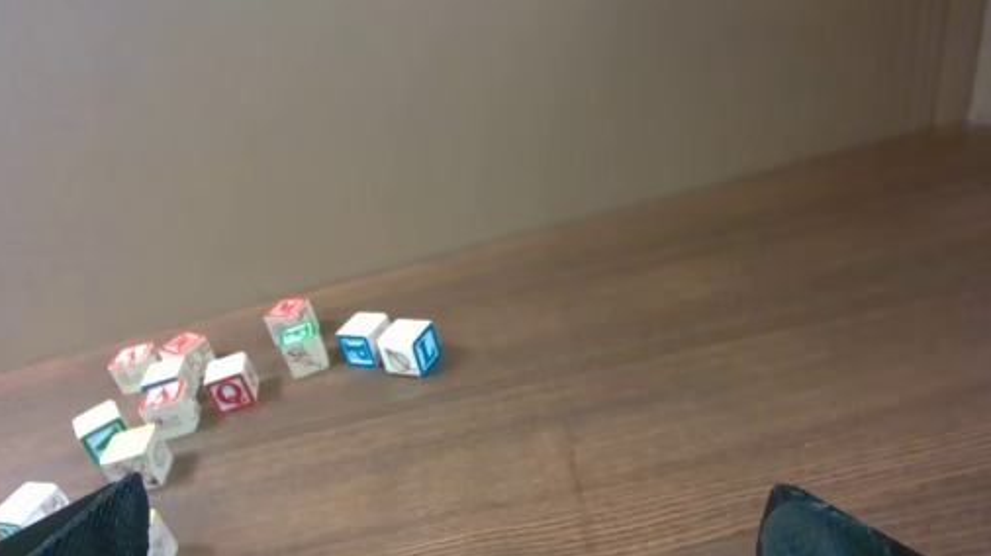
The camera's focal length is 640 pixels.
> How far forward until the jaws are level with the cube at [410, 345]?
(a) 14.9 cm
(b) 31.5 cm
b
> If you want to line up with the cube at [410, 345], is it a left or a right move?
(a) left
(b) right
a
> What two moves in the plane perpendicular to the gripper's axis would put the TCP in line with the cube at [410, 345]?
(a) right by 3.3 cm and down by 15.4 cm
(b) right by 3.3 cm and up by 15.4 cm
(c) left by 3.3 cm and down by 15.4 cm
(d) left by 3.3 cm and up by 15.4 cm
c
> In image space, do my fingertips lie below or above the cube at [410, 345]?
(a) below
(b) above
a
